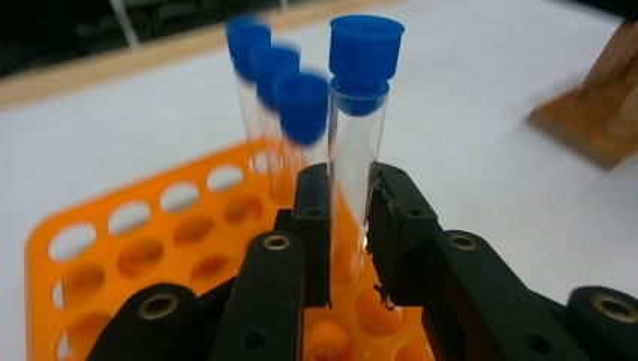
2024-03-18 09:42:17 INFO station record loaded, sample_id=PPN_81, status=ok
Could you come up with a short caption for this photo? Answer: Gripper at work over an orange rack
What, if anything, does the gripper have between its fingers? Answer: It has a clear tube with a blue cap between its black fingers.
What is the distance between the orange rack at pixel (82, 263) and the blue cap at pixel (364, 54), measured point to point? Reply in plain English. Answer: The segment joining the orange rack at pixel (82, 263) and the blue cap at pixel (364, 54) has a length of 13.5 centimeters.
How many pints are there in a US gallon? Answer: 8 pints
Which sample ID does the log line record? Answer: PPN_81
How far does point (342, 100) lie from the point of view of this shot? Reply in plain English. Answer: Judging by eye, point (342, 100) is 6.9 centimeters from the camera.
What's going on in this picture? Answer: A black gripper is closed around a clear, blue-capped tube above an orange rack, with more capped tubes standing behind it on a white surface.
